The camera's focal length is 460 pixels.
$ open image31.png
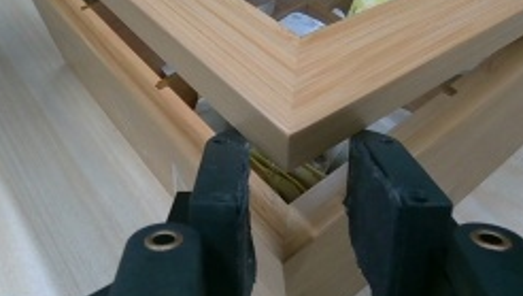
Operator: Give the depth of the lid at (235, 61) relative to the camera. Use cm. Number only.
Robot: 9.0
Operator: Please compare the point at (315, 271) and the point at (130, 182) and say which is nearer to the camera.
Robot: point at (315, 271)
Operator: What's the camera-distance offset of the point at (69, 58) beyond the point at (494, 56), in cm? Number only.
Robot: 11.7
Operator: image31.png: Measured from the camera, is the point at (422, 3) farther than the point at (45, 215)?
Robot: No
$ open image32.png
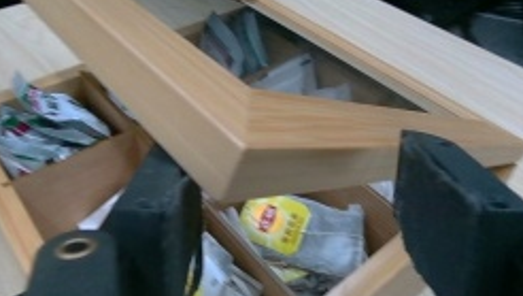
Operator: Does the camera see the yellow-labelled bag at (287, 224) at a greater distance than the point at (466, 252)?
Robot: Yes
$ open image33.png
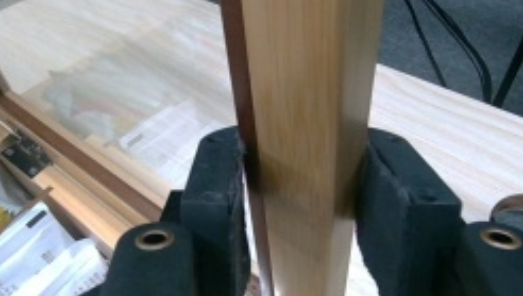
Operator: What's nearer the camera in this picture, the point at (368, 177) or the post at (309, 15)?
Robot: post at (309, 15)
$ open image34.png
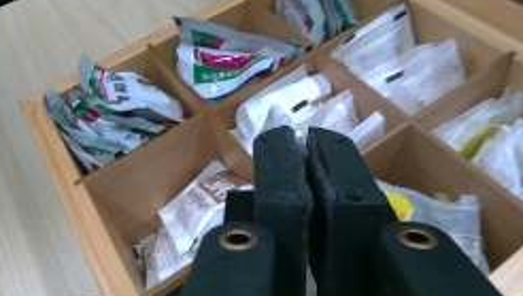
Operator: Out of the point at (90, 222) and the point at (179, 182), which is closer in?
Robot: point at (90, 222)
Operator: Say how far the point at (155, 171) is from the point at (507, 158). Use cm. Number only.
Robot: 16.2
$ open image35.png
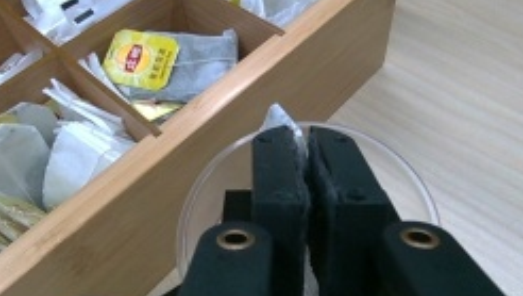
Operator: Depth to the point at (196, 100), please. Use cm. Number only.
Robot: 17.7
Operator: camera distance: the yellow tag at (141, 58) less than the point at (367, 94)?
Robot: Yes
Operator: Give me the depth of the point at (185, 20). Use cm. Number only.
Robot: 24.3
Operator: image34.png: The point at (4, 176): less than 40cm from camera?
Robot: Yes
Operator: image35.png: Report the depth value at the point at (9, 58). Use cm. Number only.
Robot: 25.6
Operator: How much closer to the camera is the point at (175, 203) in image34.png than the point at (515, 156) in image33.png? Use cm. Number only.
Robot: 5.1
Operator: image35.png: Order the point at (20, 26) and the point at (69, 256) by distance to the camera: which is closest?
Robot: point at (69, 256)
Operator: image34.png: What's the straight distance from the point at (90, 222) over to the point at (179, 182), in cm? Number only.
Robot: 6.2
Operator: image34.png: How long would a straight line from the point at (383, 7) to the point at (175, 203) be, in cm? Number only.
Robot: 17.4
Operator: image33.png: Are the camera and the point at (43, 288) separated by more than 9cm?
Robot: Yes
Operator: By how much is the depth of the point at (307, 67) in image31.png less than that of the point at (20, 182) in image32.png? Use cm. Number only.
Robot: 13.8
